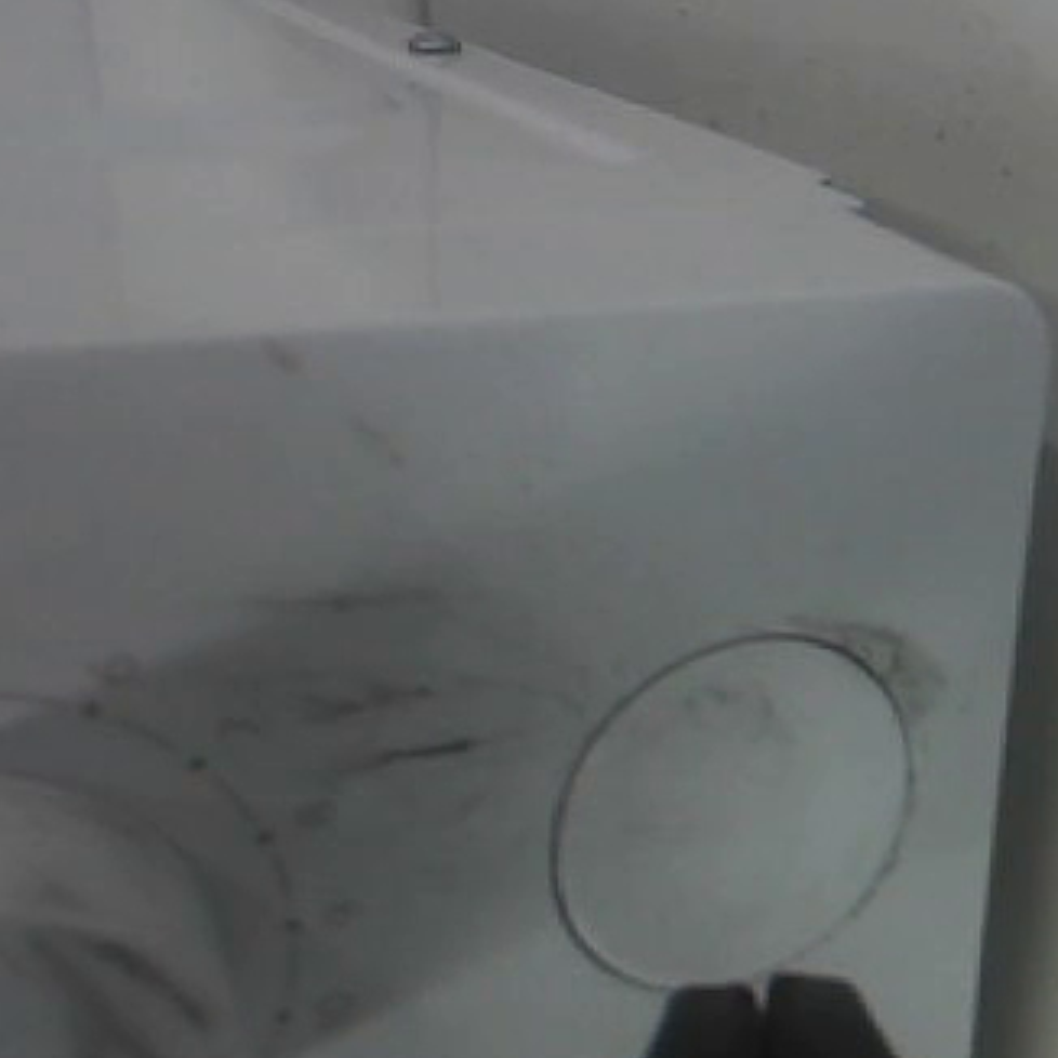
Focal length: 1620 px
[request] is the flat round button thinner than 20 mm across
A. No
B. Yes
[reply] A. No
